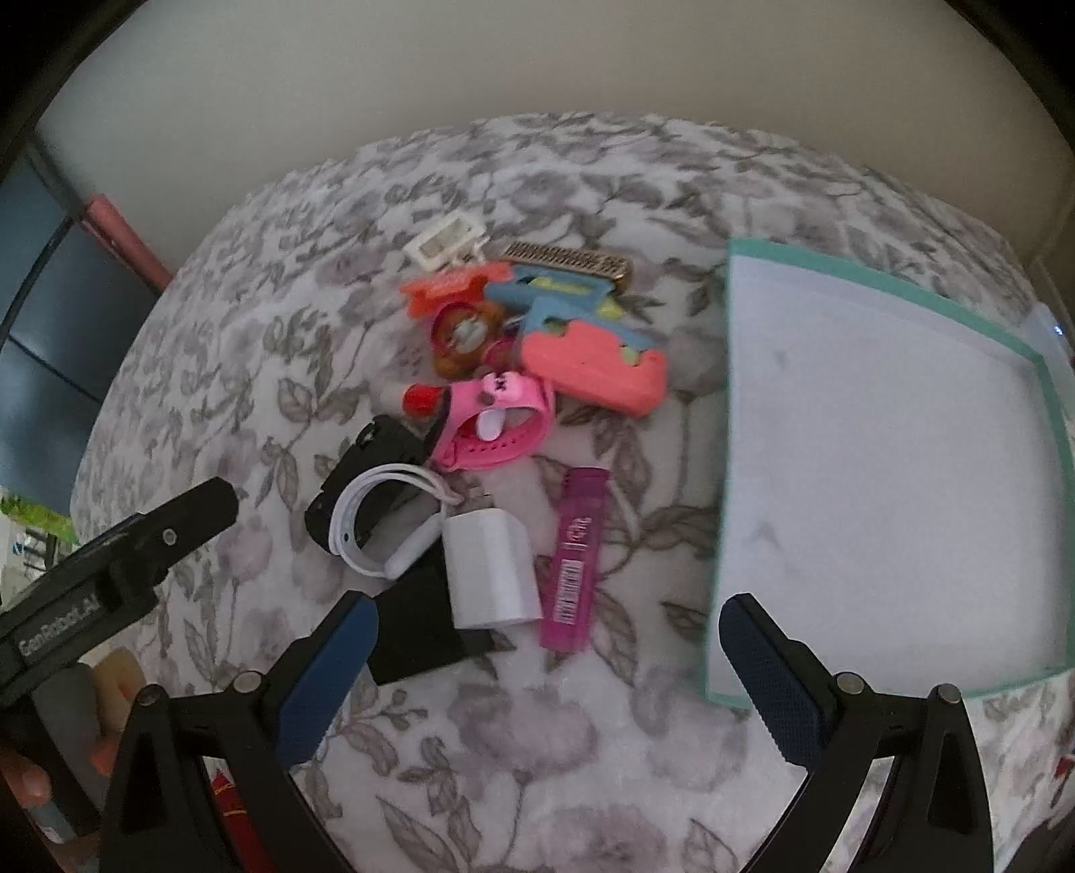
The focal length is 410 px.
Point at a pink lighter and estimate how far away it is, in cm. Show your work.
Pixel: (576, 561)
Opposite edges: (560, 654), (584, 467)
Size in the image = √((584 − 560)² + (654 − 467)²) = 189 px
True size ≈ 8.2 cm
Distance from the camera = focal length × true size / size in the image = 410 × 8.2 / 189 = 17.8 cm
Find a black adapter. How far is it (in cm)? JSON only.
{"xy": [417, 638], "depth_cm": 15.3}
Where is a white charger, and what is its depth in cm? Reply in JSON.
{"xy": [494, 571], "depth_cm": 14.4}
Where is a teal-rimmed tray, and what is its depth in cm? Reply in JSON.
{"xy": [874, 275], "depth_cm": 16.9}
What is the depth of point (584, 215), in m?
0.26
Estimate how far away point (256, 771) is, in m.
0.04
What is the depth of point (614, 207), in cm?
25.6
